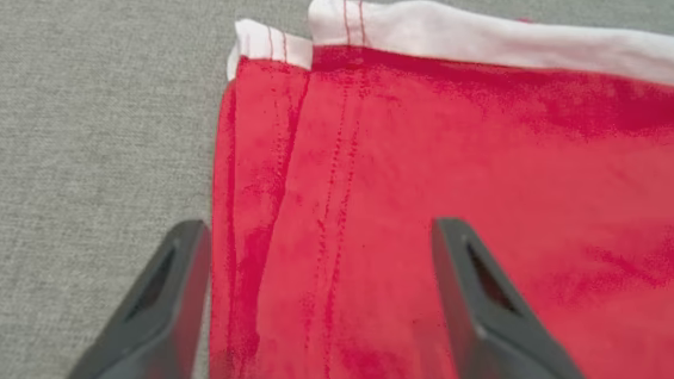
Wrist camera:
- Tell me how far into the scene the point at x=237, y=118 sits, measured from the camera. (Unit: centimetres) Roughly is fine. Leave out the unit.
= 18
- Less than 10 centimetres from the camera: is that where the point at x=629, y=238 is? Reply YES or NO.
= NO
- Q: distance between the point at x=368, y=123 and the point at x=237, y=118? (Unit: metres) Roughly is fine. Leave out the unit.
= 0.04
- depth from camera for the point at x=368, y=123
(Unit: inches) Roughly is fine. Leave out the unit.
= 7
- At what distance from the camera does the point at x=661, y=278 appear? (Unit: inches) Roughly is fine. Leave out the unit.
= 6
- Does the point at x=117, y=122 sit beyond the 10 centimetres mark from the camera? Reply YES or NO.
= YES
